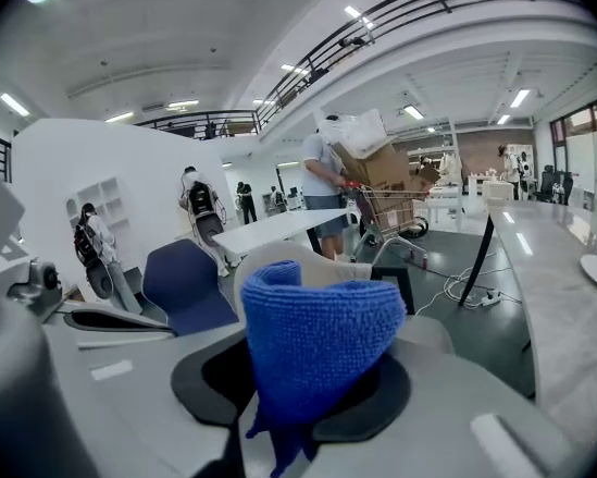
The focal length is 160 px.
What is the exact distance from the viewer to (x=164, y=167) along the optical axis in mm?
2125

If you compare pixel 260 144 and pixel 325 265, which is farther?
pixel 260 144

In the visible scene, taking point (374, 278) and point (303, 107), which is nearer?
point (374, 278)

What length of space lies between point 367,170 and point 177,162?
287.7cm

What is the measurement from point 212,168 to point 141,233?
5.361ft

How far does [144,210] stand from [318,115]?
3.528 m

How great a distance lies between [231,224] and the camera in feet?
8.910

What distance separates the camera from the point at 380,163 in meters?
1.058

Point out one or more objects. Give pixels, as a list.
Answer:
- folded blue cloth [315, 336]

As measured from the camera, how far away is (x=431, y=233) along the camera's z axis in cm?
204.3

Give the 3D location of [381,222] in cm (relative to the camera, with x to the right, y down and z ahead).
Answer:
(66.2, -13.4, 124.1)

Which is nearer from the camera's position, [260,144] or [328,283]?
[328,283]

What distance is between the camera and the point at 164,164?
212.1cm

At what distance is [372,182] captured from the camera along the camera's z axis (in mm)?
1109

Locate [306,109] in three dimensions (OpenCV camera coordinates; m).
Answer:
(0.167, -2.712, 2.961)

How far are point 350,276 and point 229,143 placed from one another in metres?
5.297

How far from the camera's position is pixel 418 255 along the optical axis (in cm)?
162.0

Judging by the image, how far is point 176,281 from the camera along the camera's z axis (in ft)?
2.661
